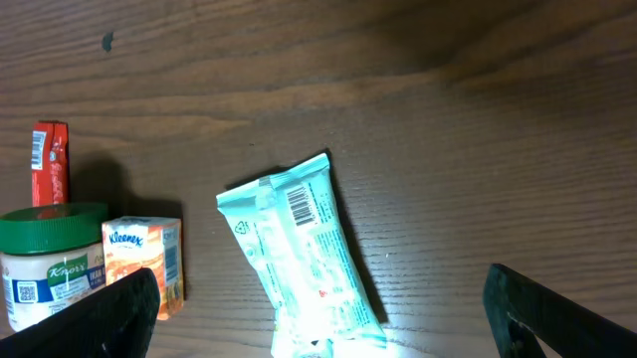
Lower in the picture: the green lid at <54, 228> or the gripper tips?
the gripper tips

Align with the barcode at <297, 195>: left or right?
left

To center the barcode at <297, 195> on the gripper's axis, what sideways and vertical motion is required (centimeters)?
left by 1.3 cm, then down by 2.8 cm

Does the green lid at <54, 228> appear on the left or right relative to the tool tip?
left

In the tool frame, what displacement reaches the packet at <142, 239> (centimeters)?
left by 12.5 cm, then down by 6.5 cm, then forward by 11.9 cm

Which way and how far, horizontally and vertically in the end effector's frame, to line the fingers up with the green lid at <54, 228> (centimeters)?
left by 18.2 cm, then down by 5.3 cm

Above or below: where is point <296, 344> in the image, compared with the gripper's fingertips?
below

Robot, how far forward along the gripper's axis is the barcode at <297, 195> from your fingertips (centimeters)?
11.7 cm

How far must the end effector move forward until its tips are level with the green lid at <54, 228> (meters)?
0.114 m

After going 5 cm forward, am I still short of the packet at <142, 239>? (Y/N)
Y

